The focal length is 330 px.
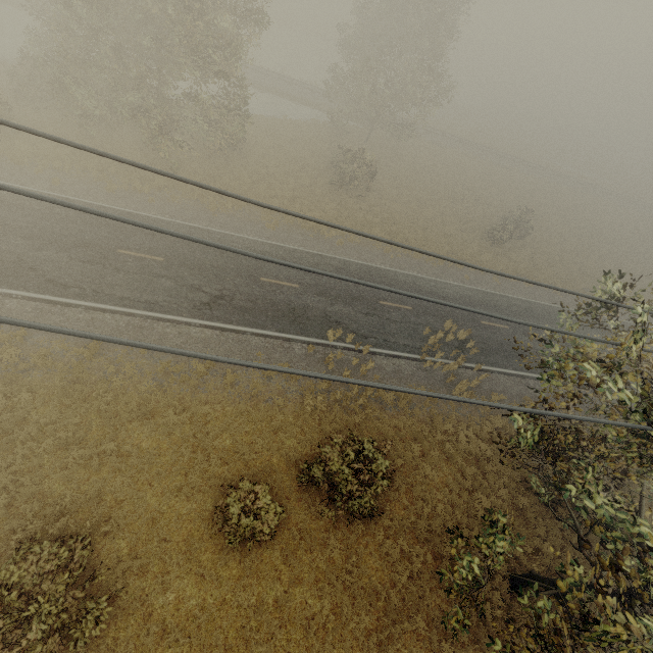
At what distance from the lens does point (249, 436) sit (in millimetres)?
13719

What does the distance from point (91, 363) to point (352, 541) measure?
12.6 metres

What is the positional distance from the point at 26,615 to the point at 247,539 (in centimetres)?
572

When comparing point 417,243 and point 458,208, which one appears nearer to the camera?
point 417,243

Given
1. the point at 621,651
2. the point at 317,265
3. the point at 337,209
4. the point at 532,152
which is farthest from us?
the point at 532,152

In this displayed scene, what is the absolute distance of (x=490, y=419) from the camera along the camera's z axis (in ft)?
57.5

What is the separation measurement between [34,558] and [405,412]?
13.9 meters

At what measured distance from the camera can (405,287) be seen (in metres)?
22.1

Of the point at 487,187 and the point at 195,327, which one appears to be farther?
the point at 487,187

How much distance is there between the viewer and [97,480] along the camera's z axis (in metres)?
11.2

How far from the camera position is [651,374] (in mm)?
5402

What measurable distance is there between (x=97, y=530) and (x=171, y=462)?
2767 millimetres

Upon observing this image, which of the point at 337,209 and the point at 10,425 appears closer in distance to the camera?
the point at 10,425

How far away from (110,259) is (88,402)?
25.2 ft

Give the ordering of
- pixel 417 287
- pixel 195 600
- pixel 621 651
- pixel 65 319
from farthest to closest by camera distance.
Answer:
1. pixel 417 287
2. pixel 65 319
3. pixel 195 600
4. pixel 621 651

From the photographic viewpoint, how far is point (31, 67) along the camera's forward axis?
20.9 m

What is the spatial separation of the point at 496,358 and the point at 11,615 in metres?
22.3

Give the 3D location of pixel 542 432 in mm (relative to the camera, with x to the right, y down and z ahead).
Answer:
(6620, 3239, 10016)

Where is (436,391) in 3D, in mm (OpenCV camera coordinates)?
(5958, 3519, 17734)

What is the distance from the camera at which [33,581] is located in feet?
25.7
